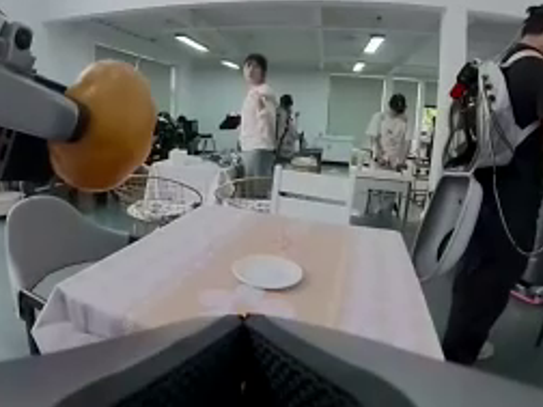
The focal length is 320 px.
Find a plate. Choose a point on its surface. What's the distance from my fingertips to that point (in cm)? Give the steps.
Where the fingertips would meet: pixel (234, 310), depth ~ 10.7 cm
Plate: pixel (268, 274), depth ~ 68.8 cm
Forward = object depth - fingertip depth = 68.8 - 10.7 = 58.1 cm
Right of the fingertips ~ 3.8 cm
Down from the fingertips ~ 20.3 cm
Distance = sqrt(forward**2 + right**2 + down**2) = sqrt(58.1**2 + 3.8**2 + 20.3**2) = 61.7 cm
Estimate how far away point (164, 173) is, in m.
2.460
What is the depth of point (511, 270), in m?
1.038
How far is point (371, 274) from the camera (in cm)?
71.5
